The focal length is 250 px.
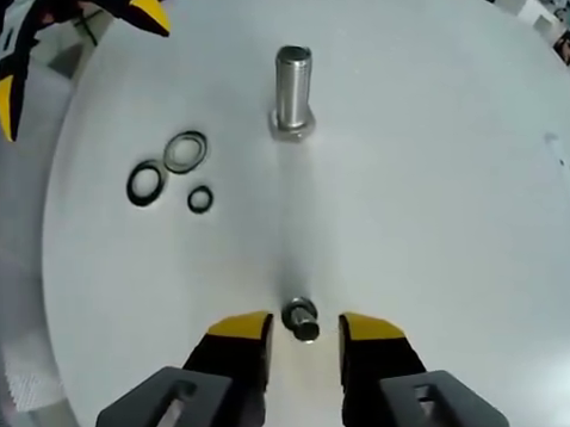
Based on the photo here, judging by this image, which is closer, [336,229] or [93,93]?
[336,229]

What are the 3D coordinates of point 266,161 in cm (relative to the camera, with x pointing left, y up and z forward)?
(1.2, 3.5, 16.6)

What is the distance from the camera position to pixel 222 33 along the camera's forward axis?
8.35 inches

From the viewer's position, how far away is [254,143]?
0.170 metres

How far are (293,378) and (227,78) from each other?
0.752ft

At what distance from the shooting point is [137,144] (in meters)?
0.173

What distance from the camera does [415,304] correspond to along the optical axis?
0.450 feet

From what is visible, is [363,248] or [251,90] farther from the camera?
[251,90]

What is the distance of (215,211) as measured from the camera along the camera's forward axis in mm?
156

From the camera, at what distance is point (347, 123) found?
0.574 feet

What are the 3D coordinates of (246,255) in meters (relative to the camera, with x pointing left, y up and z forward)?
(0.023, -0.025, 0.148)

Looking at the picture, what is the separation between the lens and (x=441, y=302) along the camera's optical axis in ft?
0.449

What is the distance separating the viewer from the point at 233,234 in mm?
152

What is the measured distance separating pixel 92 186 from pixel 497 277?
332 mm

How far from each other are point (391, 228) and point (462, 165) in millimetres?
90

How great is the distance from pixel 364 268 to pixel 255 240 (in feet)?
0.222

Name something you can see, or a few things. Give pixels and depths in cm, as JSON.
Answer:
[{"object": "small bolt", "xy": [301, 319], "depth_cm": 12.0}]

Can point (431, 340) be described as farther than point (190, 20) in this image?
No
